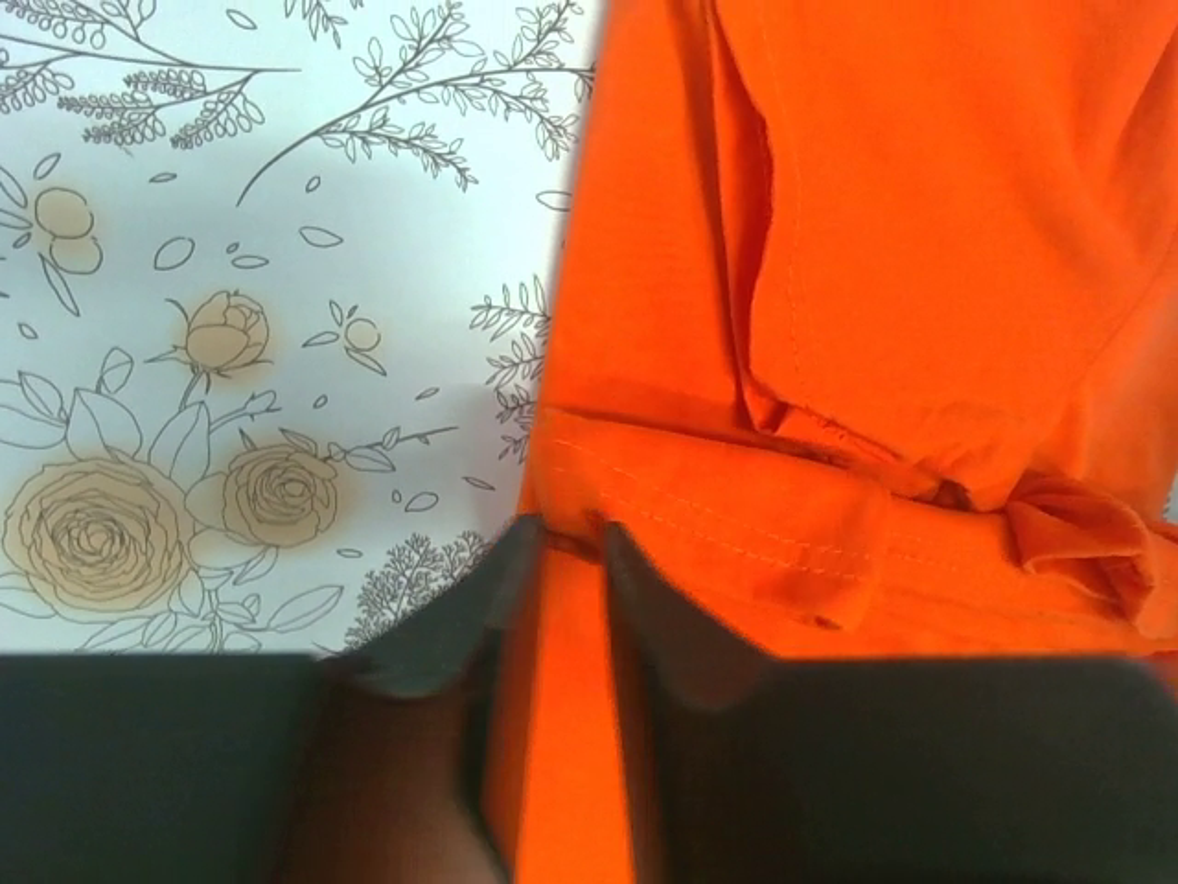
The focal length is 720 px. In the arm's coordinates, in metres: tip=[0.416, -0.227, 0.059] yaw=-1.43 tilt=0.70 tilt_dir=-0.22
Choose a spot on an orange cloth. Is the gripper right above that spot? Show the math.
Orange cloth: at (860, 376)
Going straight down, the gripper lands at: (536, 497)
Error right in the image ≈ 0.085 m
Error up in the image ≈ 0.027 m
Image right, in the arm's axes = (cos(yaw), sin(yaw)) = (cos(-1.43), sin(-1.43)) = (0.140, -0.990)
Image up, in the arm's axes = (-sin(yaw), cos(yaw)) = (0.990, 0.140)
Move = error right * image right + error up * image up = 0.085 * (0.140, -0.990) + 0.027 * (0.990, 0.140) = (0.039, -0.080) m
Goal = tip + move = (0.416, -0.227) + (0.039, -0.080) = (0.455, -0.307) m
Distance to move = sqrt(0.039^2 + (-0.080)^2) = 0.089 m
Lined up (within 0.02 m)? 0.089 >= 0.02, so no
